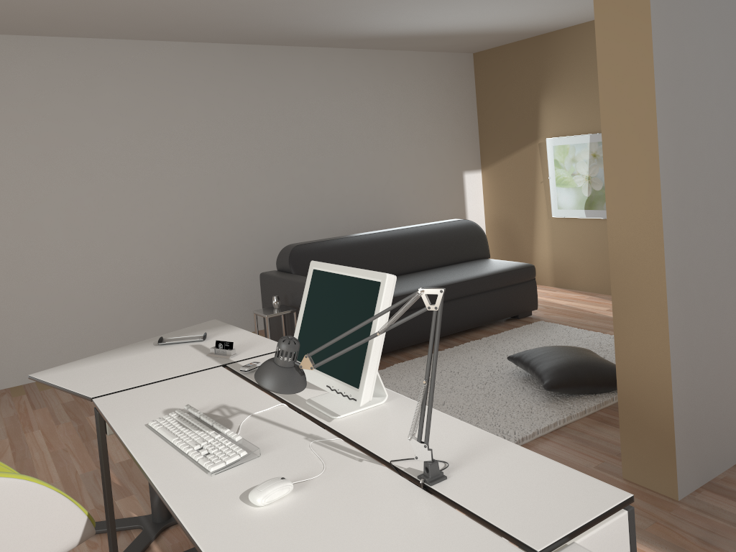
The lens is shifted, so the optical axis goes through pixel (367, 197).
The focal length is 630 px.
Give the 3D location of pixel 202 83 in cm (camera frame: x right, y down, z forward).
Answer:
(-145, -101, 555)

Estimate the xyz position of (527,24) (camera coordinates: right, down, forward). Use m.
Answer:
(1.50, -1.62, 5.93)

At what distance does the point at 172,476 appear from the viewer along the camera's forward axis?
1608 mm

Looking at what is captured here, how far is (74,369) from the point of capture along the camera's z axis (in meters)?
2.63

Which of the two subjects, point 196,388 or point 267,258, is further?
point 267,258

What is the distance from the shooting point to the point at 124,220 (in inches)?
204

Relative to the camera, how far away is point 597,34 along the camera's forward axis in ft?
8.66

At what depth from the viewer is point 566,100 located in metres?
6.30

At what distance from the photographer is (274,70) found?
5.93 m

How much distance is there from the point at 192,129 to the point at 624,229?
3.94 meters

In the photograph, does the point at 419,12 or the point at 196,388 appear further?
the point at 419,12

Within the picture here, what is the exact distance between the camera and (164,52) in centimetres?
536

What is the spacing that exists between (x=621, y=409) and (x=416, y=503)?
5.47 feet

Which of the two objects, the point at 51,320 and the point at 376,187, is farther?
the point at 376,187

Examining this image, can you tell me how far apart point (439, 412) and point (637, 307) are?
1.17 meters

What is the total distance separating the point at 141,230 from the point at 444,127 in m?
3.46

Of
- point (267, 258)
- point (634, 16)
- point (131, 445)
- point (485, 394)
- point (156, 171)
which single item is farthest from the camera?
point (267, 258)

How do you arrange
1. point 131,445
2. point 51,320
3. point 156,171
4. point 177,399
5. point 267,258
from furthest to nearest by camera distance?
1. point 267,258
2. point 156,171
3. point 51,320
4. point 177,399
5. point 131,445

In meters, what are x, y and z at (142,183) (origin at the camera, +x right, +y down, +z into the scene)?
(-1.88, -0.12, 5.26)

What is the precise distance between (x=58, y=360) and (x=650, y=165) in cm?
449

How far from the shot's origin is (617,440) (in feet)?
10.1

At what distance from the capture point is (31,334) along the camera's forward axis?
4.81 m

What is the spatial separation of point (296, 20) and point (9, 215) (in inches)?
104
